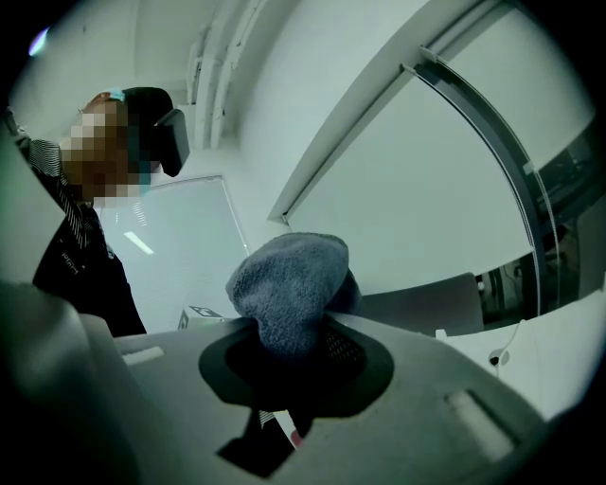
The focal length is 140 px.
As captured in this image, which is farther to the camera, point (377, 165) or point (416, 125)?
point (377, 165)

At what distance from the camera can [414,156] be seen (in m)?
0.397

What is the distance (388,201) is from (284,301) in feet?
2.009

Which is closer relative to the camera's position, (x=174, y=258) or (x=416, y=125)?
(x=416, y=125)

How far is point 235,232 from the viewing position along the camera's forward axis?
1025 millimetres

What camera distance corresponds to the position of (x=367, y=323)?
7.5 centimetres

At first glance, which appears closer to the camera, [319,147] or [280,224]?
[319,147]

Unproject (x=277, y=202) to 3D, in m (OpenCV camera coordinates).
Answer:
(-0.173, -0.261, 0.967)

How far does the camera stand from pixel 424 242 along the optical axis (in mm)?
460

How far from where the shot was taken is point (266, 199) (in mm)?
1052

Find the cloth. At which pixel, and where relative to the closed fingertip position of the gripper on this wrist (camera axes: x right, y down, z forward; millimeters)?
(288, 284), offset (-2, -24, -15)

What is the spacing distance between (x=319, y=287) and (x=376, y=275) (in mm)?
712

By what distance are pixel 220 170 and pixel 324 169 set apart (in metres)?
0.969

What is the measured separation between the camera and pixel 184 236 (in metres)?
0.845

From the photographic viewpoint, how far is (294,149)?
669mm

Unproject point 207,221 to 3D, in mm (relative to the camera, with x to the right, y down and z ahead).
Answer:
(-714, -140, 957)

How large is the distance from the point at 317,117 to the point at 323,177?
32.0 centimetres

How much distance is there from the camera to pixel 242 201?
3.692ft
